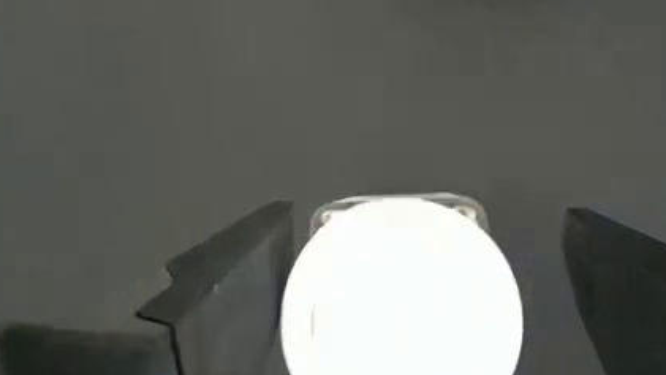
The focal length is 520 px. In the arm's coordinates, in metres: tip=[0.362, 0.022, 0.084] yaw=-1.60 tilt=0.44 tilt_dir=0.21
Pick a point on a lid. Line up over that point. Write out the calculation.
Lid: at (402, 307)
Spot straight below the gripper: (434, 223)
Offset right in the image ≈ -0.006 m
Offset up in the image ≈ -0.014 m
Image right, in the arm's axes = (cos(yaw), sin(yaw)) = (cos(-1.60), sin(-1.60)) = (-0.029, -1.000)
Image up, in the arm's axes = (-sin(yaw), cos(yaw)) = (1.000, -0.029)
Move = offset right × image right + offset up × image up = -0.006 × (-0.029, -1.000) + (-0.014) × (1.000, -0.029) = (-0.014, 0.006) m
New position = tip + move = (0.362, 0.022) + (-0.014, 0.006) = (0.348, 0.028) m
Length of the move = √((-0.014)² + 0.006²) = 0.015 m
Lined up to begin with (within 0.02 m)? 0.015 < 0.02, so yes
